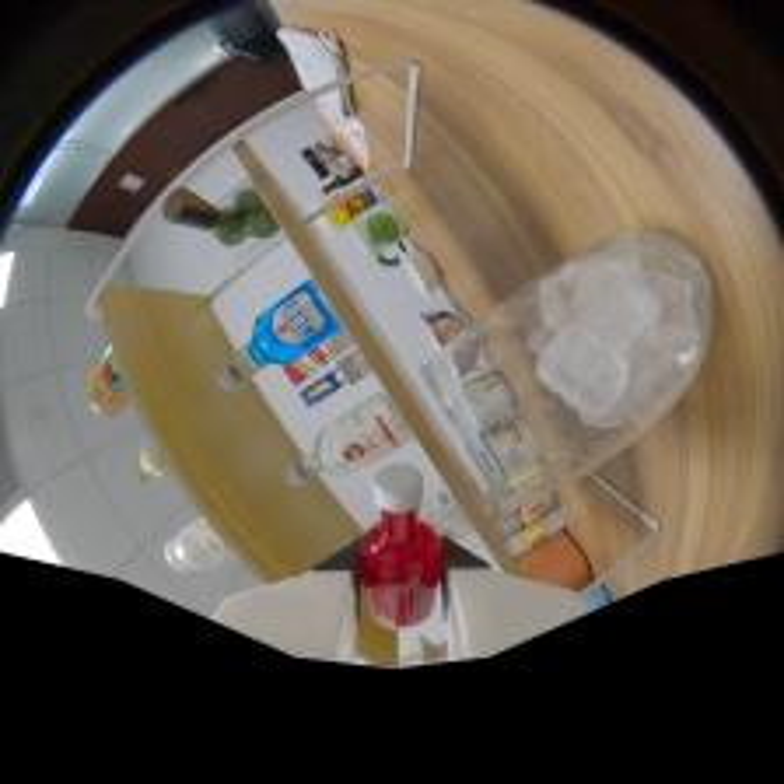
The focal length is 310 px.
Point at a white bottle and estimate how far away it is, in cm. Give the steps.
Pixel: (372, 428)
Edges: (331, 424), (355, 467)
Span in pixels = √((355 − 331)² + (467 − 424)²) = 49 px
Physical span ≈ 3.2 cm
Distance from the camera = focal length × physical span ÷ span in pixels = 310 × 3.2 ÷ 49 = 20.2 cm
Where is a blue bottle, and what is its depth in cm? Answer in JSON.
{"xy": [299, 320], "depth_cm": 17.2}
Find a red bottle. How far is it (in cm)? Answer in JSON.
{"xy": [400, 558], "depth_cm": 10.0}
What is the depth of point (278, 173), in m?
1.729
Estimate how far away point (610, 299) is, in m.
0.070
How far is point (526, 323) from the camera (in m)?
0.080
